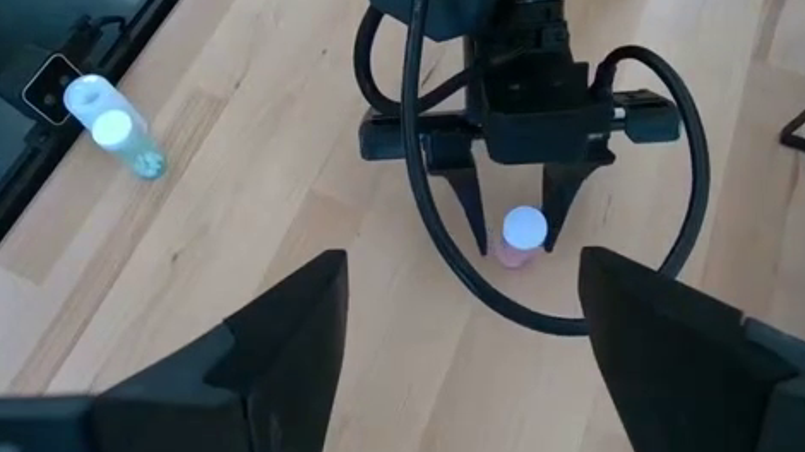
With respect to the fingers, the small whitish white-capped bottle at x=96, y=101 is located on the left.
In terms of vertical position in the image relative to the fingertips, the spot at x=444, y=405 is further down.
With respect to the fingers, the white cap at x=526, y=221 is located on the right.
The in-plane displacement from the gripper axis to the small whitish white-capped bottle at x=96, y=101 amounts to 234 mm left and 26 mm down.
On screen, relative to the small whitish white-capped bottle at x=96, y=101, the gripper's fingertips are lower.
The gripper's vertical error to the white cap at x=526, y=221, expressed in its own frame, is 87 mm down.
